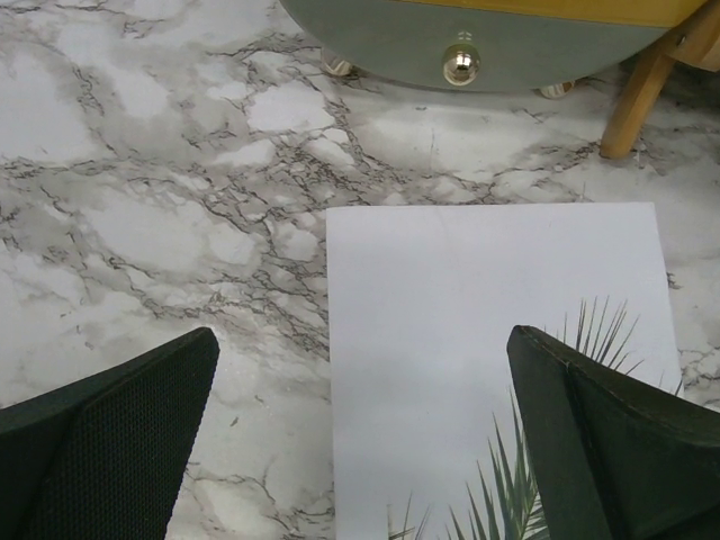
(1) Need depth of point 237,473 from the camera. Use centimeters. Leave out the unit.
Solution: 29.4
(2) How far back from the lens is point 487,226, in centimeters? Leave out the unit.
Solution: 24.4
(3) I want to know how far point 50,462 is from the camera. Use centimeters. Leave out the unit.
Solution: 7.7
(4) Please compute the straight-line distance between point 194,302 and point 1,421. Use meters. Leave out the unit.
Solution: 0.236
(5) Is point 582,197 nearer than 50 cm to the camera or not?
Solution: yes
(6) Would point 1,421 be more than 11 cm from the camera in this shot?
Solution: no
